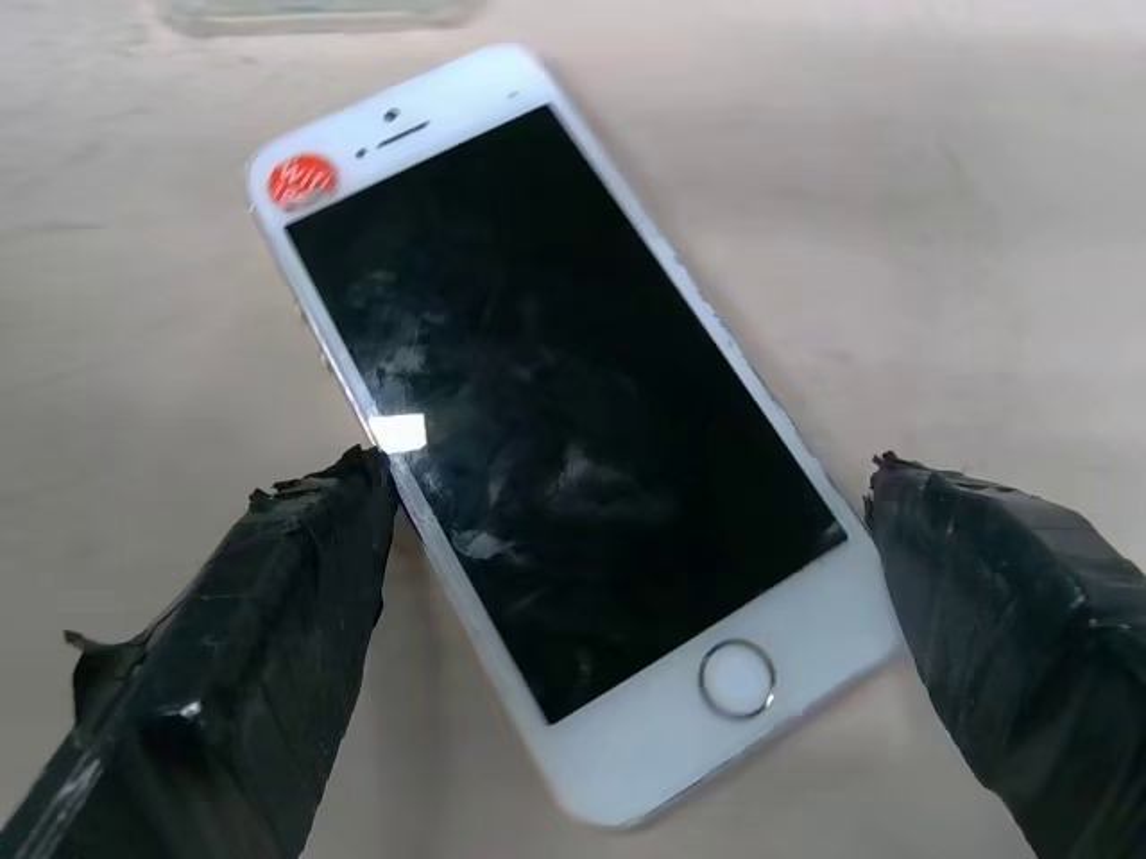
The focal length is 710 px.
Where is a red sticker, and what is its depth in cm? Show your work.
Pixel: (305, 178)
Edges: (268, 192), (334, 167)
Size in pixels = √((334 − 268)² + (192 − 167)²) = 71 px
Real size ≈ 1.2 cm
Distance from the camera = focal length × real size ÷ size in pixels = 710 × 1.2 ÷ 71 = 12.0 cm
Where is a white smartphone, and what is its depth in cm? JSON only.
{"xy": [663, 577], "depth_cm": 9.6}
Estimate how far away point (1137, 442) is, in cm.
11.8
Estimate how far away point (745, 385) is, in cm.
10.6
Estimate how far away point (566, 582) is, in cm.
9.8
